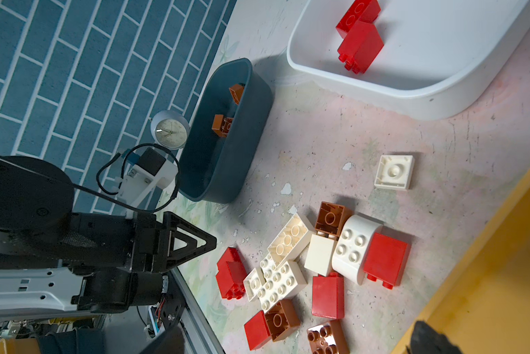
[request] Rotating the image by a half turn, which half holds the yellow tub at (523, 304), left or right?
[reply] left
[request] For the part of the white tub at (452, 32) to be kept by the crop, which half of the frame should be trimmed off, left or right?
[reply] left
